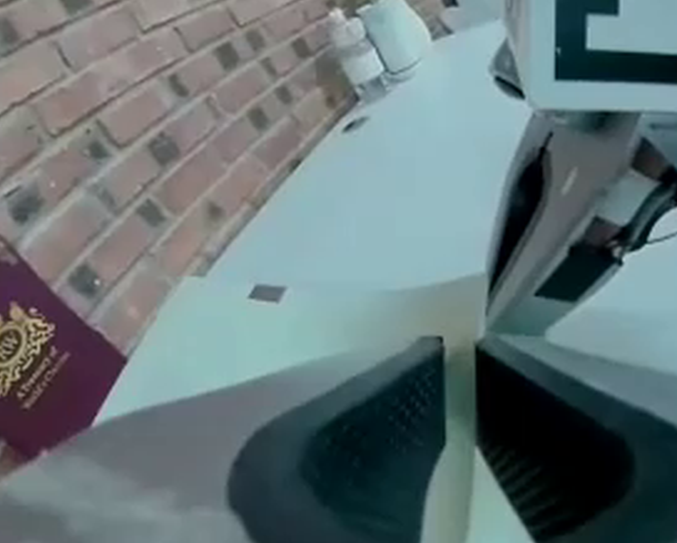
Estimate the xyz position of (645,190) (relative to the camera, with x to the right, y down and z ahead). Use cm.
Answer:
(9.9, -2.0, 9.5)

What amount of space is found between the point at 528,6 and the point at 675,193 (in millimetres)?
90

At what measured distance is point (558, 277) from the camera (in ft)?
0.418

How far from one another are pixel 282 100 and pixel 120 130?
299 millimetres

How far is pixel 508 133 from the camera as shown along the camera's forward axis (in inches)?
15.60

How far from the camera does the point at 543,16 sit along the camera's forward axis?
60 mm

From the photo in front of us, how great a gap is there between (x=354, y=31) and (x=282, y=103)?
203 mm

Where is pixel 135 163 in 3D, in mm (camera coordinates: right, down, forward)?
(-274, -126, 483)

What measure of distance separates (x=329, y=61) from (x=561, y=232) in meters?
0.771

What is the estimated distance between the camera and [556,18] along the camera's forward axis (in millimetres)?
59

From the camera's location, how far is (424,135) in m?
0.506

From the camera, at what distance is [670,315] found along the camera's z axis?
182 mm

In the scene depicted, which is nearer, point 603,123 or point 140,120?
point 603,123

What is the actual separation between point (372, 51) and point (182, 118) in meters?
0.394

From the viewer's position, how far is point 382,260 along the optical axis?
375 millimetres

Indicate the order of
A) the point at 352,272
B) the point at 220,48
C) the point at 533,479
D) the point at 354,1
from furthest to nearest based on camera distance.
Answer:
the point at 354,1 → the point at 220,48 → the point at 352,272 → the point at 533,479

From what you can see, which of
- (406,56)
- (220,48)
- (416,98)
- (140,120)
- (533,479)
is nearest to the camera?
(533,479)

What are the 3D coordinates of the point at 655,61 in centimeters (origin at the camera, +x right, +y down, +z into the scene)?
(7.1, -4.4, 5.6)

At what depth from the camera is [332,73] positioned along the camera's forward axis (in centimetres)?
74.7

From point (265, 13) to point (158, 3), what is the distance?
0.215 meters

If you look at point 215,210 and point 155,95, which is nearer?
point 155,95

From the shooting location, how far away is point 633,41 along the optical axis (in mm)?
55

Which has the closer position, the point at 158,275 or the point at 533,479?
the point at 533,479
